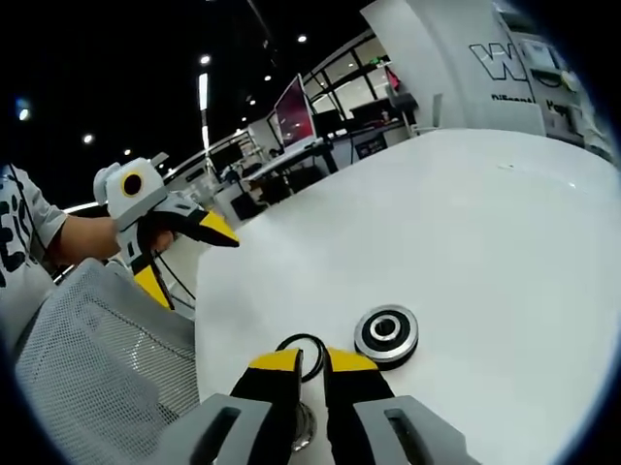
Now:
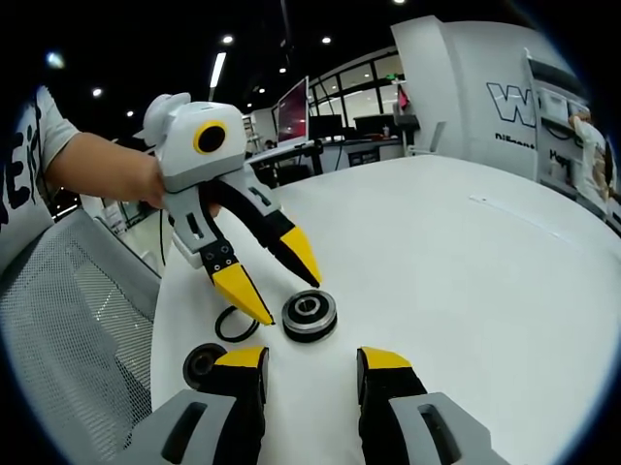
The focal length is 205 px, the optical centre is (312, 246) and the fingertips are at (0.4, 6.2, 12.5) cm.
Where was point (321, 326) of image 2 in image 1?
[405, 351]
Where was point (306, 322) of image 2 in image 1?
[386, 349]
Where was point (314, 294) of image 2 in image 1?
[390, 312]
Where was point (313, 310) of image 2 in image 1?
[393, 333]
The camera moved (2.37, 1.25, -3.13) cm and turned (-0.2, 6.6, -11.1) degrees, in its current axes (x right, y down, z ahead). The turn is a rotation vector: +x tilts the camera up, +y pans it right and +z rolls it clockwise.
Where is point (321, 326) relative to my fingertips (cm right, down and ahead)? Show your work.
In image 1: (405, 351)
Lens distortion: too large to triangulate
Depth: about 13.6 cm
Right of the camera: about 0.6 cm
Down from the camera: about 5.6 cm
From the fingertips = (right, down, depth) - fingertips = (0.6, 5.6, 13.6) - (0.4, 6.2, 12.5) = (0.2, -0.6, 1.1) cm
Would closing now pinch that exact spot? maybe
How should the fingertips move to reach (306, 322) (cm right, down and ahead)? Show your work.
In image 1: (386, 349)
Lens distortion: too large to triangulate
Depth: about 14.0 cm
Right of the camera: about -0.5 cm
Down from the camera: about 5.4 cm
From the fingertips = (right, down, depth) - fingertips = (-0.5, 5.4, 14.0) - (0.4, 6.2, 12.5) = (-0.9, -0.8, 1.5) cm
Would closing now pinch that exact spot? maybe
